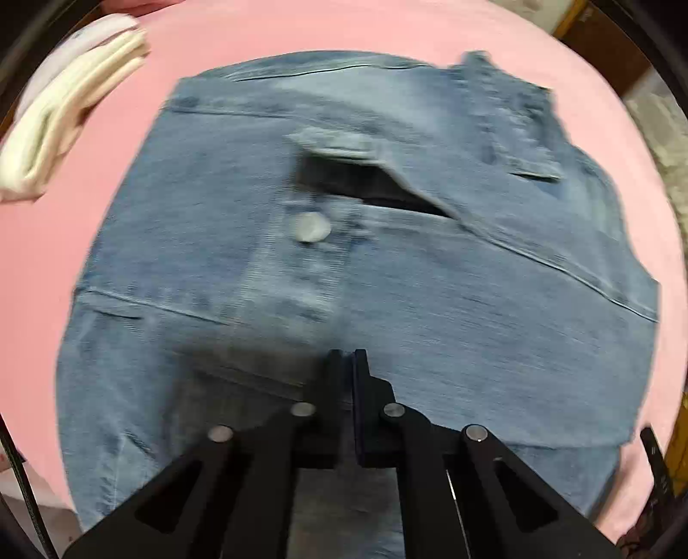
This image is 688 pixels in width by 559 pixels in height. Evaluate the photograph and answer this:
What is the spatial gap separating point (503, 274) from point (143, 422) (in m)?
0.223

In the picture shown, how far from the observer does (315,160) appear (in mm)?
143

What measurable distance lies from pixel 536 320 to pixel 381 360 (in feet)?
0.332

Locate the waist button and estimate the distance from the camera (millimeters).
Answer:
(310, 228), 133 millimeters

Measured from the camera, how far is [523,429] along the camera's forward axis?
11.4 centimetres

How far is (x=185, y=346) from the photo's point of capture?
0.117m

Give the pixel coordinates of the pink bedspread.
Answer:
[52,258]

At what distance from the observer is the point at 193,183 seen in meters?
0.135

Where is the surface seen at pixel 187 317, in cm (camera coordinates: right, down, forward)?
(-7.9, 1.3, 12.0)

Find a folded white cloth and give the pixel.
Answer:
[65,121]

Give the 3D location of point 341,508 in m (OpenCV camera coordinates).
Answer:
(0.000, 0.108, 0.101)

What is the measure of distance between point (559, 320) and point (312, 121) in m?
0.209

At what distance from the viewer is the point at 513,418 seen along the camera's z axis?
0.380 feet

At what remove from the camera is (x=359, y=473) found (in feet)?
0.349

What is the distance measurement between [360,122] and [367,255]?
0.096 meters

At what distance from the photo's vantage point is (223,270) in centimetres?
12.6

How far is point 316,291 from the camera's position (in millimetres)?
127

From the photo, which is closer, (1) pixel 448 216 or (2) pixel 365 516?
(2) pixel 365 516
